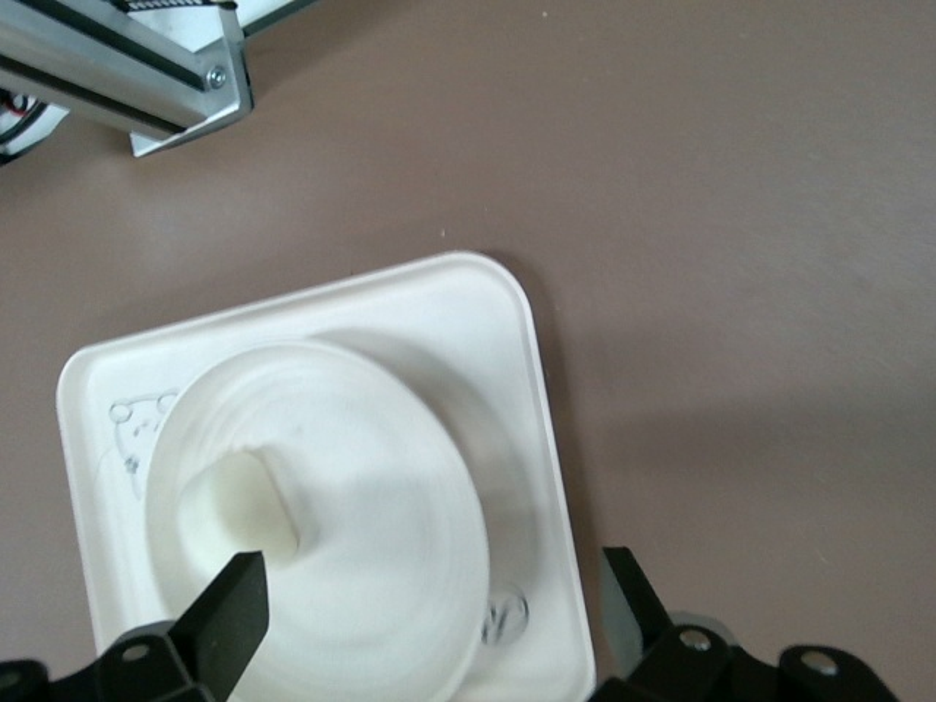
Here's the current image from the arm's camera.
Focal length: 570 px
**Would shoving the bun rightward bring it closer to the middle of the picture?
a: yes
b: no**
a: yes

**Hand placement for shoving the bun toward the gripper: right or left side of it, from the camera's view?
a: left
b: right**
a: left

